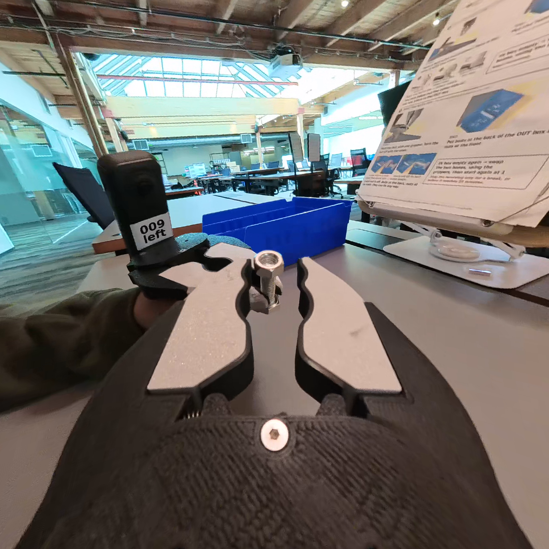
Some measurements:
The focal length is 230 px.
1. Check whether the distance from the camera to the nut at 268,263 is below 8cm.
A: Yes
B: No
B
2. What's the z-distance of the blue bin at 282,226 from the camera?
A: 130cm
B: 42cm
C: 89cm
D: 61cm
B
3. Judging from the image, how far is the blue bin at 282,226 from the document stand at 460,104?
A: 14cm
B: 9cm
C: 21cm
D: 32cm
D
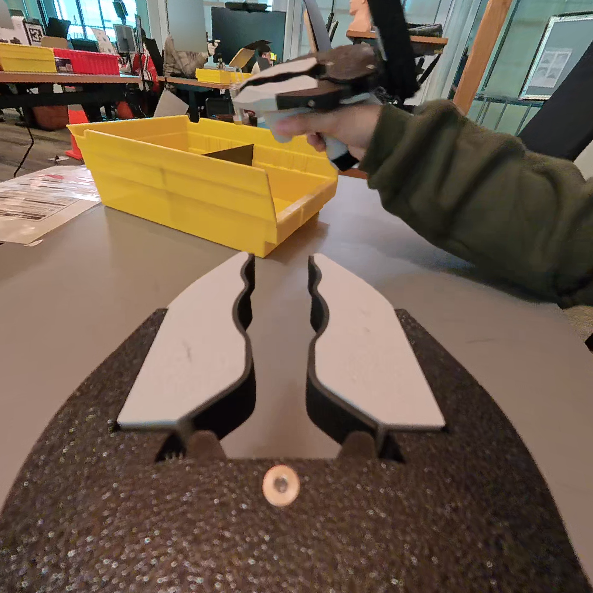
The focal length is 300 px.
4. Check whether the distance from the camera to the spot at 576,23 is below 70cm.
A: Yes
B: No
B
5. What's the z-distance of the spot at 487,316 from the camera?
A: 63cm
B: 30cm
B
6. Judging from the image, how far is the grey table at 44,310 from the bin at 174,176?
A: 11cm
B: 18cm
B
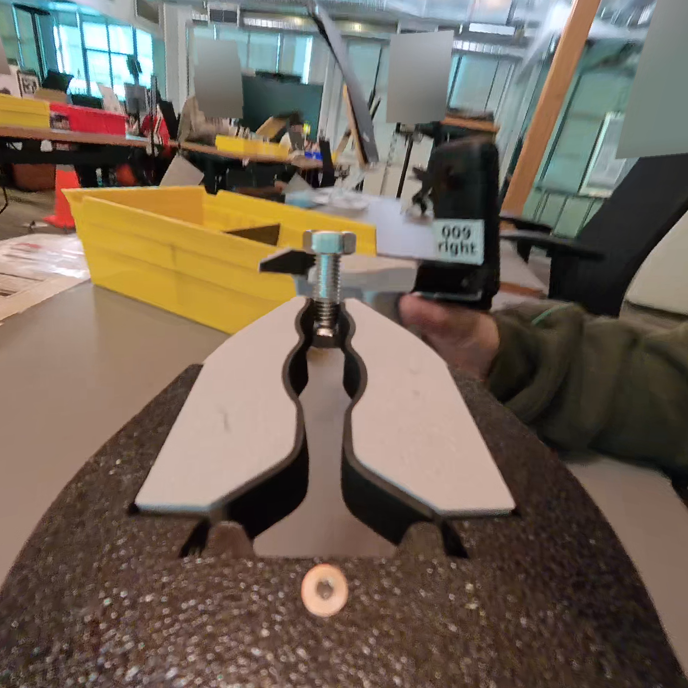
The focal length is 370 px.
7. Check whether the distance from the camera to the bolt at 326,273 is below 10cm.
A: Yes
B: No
B
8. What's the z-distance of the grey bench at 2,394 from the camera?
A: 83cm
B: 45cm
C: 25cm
C
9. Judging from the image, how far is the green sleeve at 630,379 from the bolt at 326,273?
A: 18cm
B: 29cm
B
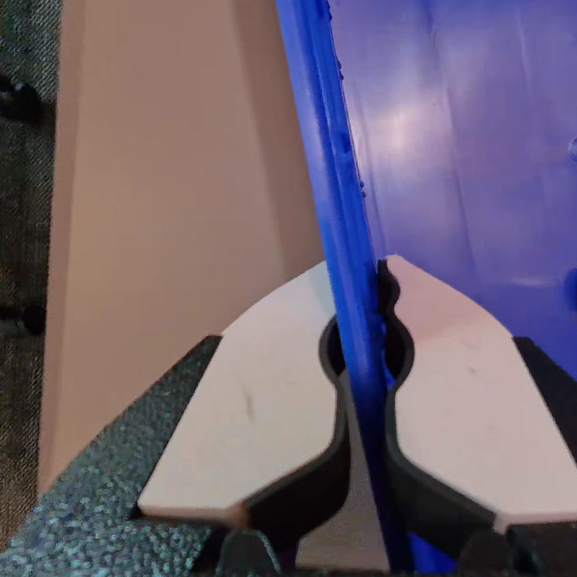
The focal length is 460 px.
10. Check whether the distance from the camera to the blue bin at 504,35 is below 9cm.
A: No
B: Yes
A
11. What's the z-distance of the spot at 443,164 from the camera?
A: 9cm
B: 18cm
B
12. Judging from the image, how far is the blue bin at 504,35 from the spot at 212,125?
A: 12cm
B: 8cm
A
